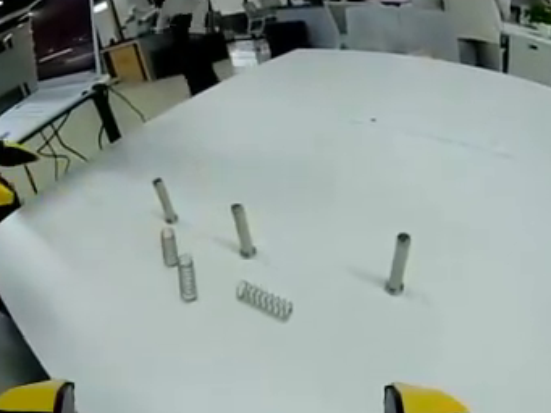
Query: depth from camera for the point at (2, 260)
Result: 38.5 centimeters
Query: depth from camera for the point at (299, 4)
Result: 454.4 centimeters
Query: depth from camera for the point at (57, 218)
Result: 45.3 centimeters
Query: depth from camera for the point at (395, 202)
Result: 37.7 centimeters
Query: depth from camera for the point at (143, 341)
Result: 26.1 centimeters
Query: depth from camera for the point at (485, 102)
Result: 61.7 centimeters
